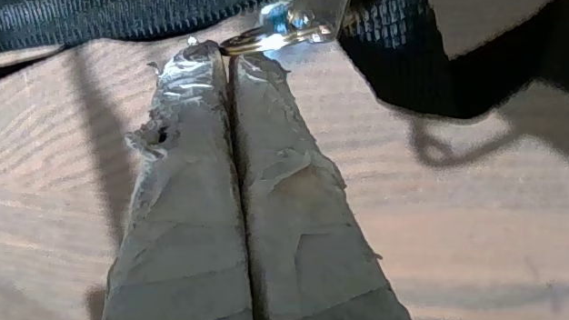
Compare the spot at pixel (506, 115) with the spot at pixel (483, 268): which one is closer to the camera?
spot at pixel (506, 115)

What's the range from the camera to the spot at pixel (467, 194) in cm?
27.8

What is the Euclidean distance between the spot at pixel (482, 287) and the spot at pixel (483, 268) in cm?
1.2

